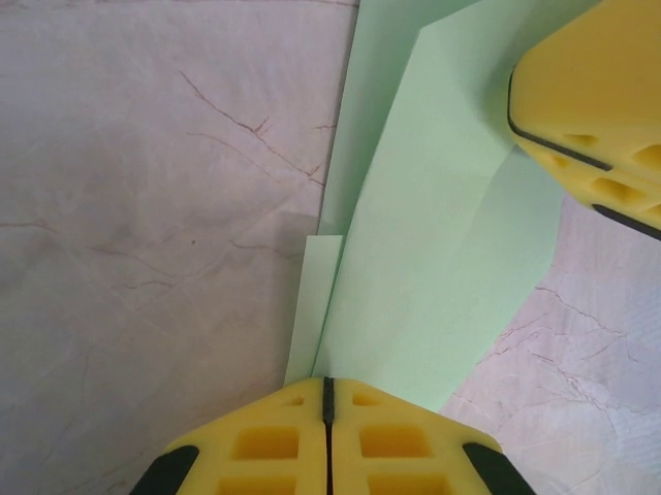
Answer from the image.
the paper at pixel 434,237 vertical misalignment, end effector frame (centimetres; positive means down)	-2.8
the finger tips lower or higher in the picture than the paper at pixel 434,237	lower
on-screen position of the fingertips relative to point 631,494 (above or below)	above
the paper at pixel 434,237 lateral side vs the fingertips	right
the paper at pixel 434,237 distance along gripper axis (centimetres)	2.9
